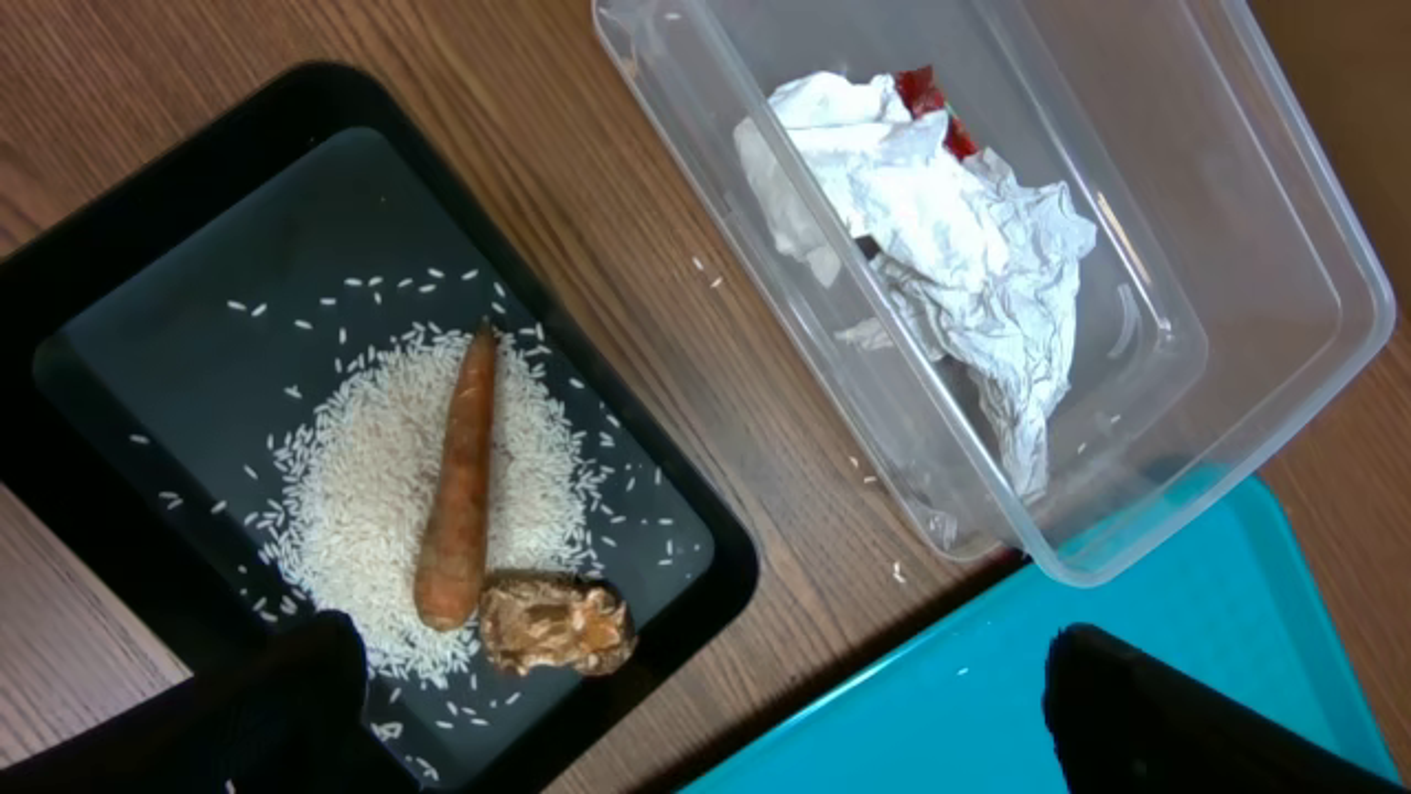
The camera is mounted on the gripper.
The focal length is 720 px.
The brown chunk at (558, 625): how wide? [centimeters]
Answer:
I'd put it at 3.8 centimeters.
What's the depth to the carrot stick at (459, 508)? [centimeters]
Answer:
Maybe 28.4 centimeters.
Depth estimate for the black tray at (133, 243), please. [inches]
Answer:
The camera is 10.7 inches from the black tray at (133, 243).
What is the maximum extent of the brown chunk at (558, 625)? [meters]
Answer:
0.062 meters, roughly.
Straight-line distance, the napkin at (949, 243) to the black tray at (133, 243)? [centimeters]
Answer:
32.4 centimeters or so.
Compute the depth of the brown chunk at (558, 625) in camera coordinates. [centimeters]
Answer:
29.8 centimeters from the camera.
